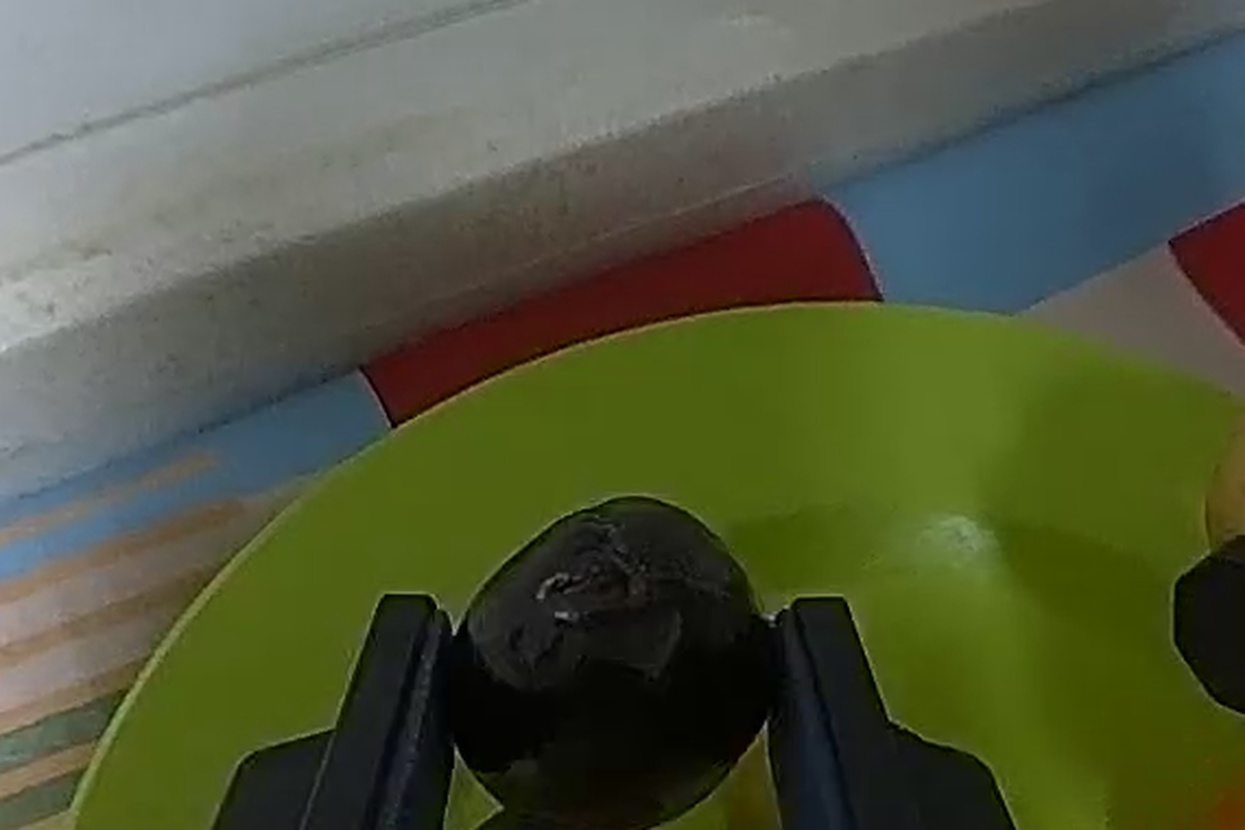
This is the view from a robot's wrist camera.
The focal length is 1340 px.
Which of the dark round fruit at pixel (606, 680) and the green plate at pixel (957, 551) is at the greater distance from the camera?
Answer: The green plate is the farther one.
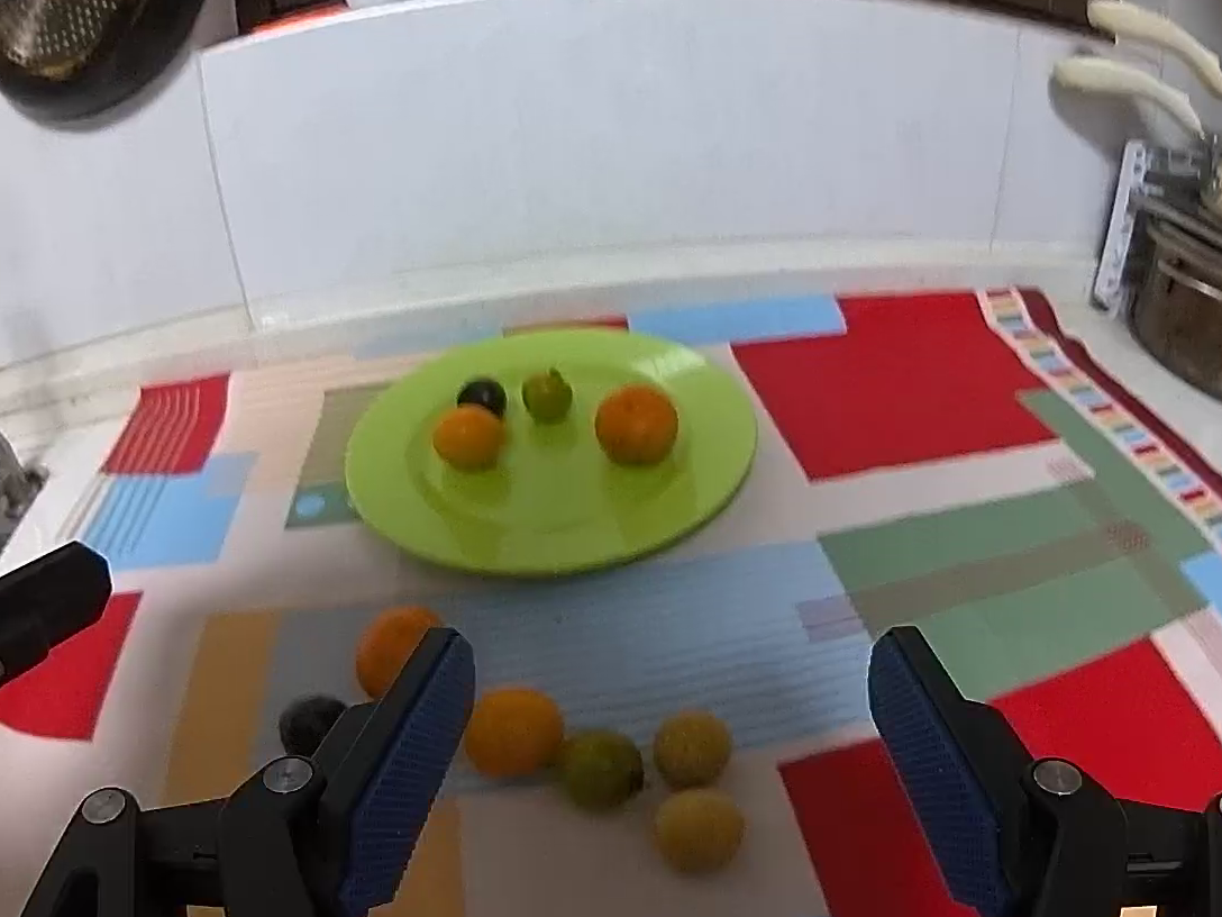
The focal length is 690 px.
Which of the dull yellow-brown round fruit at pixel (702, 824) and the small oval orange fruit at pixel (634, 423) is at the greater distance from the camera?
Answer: The small oval orange fruit is the farther one.
